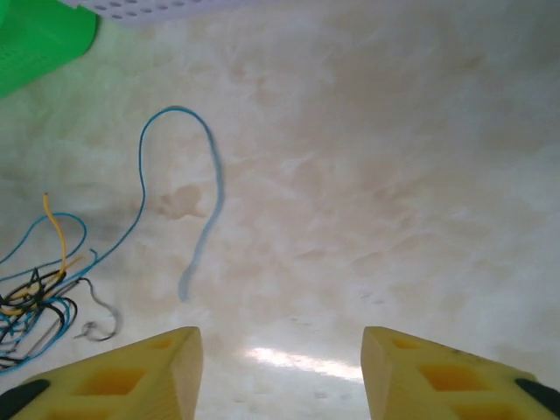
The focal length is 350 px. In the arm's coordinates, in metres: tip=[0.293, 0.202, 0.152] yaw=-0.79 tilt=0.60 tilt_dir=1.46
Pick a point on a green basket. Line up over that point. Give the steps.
Green basket: pixel (44, 32)
Going straight down, the gripper lands at: (367, 269)
Offset right in the picture ≈ -0.229 m
Offset up in the picture ≈ 0.175 m
Picture right, in the arm's axes = (cos(yaw), sin(yaw)) = (cos(-0.79), sin(-0.79)) = (0.704, -0.710)
Picture up, in the arm's axes = (-sin(yaw), cos(yaw)) = (0.710, 0.704)
Move = offset right · picture right + offset up · picture up = -0.229 · (0.704, -0.710) + 0.175 · (0.710, 0.704) = (-0.037, 0.286) m
New position = tip + move = (0.293, 0.202) + (-0.037, 0.286) = (0.256, 0.488) m
Length of the move = √((-0.037)² + 0.286²) = 0.288 m
Already lined up (within 0.02 m)? 0.288 ≥ 0.02, so no
